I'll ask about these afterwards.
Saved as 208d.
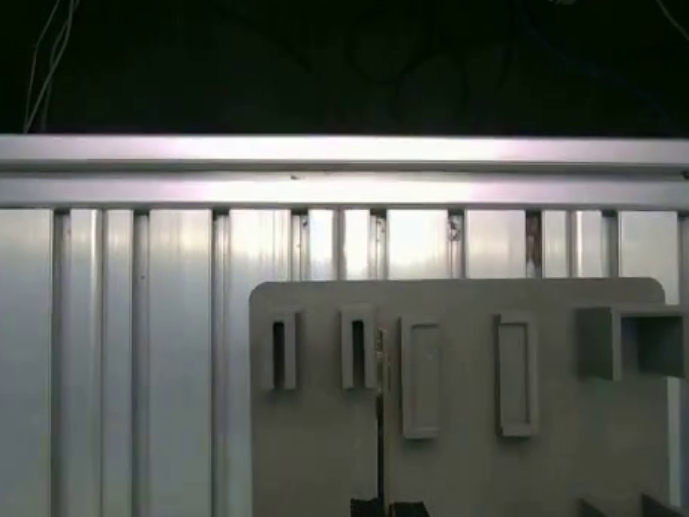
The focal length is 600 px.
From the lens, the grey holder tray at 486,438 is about 0.285 m away.
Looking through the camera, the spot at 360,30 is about 1.164 m away.
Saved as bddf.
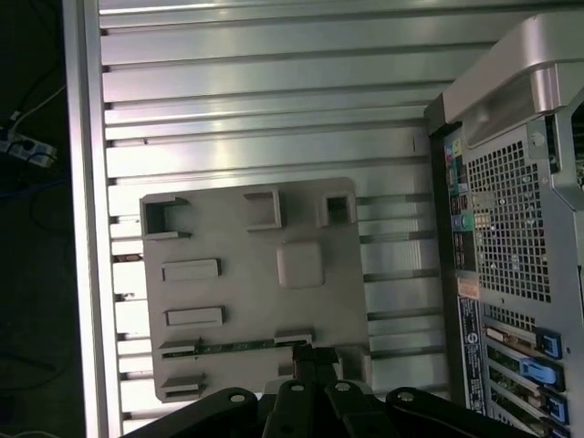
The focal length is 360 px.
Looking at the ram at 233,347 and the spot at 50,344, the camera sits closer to the ram at 233,347.
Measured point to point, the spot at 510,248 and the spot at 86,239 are 0.387 m apart.
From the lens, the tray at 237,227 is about 0.363 m away.
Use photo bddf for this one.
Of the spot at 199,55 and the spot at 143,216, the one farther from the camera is the spot at 199,55.
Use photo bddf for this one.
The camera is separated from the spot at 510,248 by 0.272 m.
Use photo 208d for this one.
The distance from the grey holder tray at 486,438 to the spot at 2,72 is 1.212 m.
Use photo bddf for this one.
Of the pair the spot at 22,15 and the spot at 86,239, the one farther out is the spot at 22,15.
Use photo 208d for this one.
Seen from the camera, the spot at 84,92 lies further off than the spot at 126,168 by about 0.843 m.
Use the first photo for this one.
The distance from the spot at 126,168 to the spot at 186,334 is 0.089 m.
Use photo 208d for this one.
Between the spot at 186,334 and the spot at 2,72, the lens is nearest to the spot at 186,334.
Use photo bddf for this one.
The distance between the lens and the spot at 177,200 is 0.341 m.
